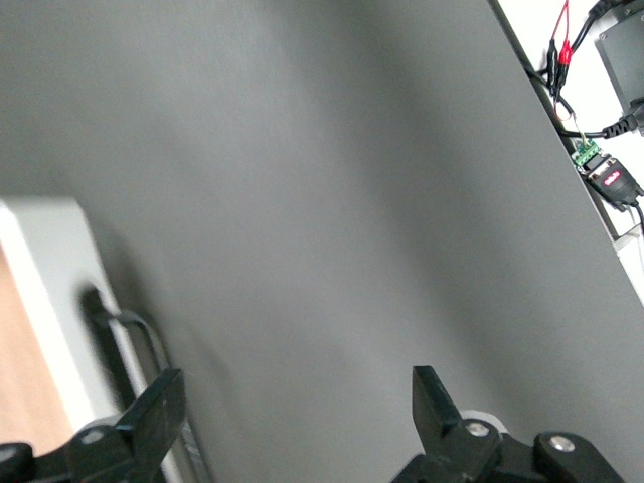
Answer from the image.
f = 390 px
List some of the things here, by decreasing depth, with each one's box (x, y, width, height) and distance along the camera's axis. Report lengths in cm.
1. green terminal block: [572, 140, 29, 28]; 43.7 cm
2. black power cable: [524, 67, 120, 72]; 43.6 cm

